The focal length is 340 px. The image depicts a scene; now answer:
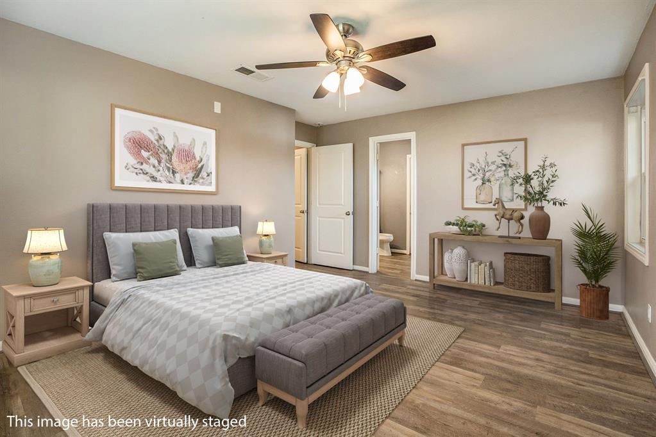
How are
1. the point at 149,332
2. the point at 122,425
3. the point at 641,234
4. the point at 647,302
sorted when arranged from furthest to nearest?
1. the point at 641,234
2. the point at 647,302
3. the point at 149,332
4. the point at 122,425

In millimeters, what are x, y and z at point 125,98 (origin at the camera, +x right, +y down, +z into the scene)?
(-1997, -1185, 3330)

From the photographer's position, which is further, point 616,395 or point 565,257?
point 565,257

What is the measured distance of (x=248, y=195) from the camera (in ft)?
15.0

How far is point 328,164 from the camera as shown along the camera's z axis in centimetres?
618

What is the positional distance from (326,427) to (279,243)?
3432 millimetres

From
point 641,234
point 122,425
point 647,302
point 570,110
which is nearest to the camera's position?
point 122,425

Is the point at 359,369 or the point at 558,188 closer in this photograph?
the point at 359,369

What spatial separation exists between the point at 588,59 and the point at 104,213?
4875mm

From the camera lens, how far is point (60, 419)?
6.03 ft

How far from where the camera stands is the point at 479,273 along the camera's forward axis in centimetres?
443

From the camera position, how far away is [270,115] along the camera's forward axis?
483 centimetres

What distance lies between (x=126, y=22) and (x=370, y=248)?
14.4 ft

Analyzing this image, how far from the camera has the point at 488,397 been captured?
2078mm

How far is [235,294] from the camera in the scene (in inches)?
99.3

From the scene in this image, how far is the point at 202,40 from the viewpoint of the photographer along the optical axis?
3016 millimetres

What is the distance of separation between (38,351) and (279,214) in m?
3.07

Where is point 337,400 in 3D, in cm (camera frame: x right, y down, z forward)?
(6, 110, 203)

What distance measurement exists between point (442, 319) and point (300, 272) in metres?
1.55

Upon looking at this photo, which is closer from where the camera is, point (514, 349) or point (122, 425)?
point (122, 425)

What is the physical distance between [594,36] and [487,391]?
3036mm

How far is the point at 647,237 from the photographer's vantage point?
100.0 inches

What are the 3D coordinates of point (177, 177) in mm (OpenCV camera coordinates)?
(-1682, -464, 3789)
